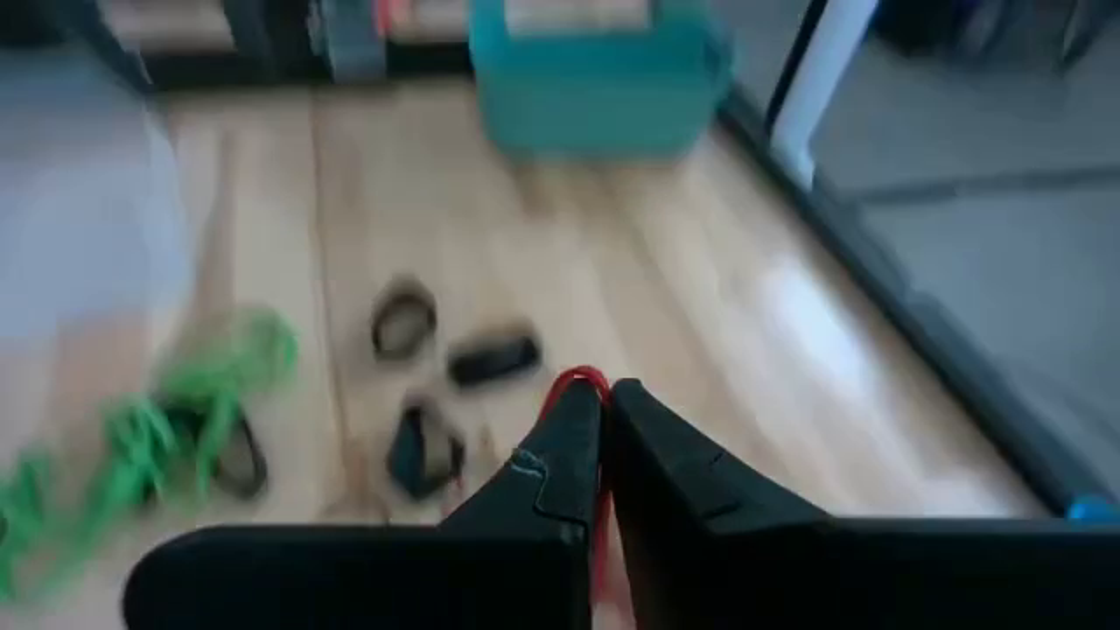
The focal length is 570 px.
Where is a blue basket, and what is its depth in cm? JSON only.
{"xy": [588, 95], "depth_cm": 40.6}
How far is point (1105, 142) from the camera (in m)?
2.302
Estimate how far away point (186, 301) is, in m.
0.337
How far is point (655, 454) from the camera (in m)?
0.074
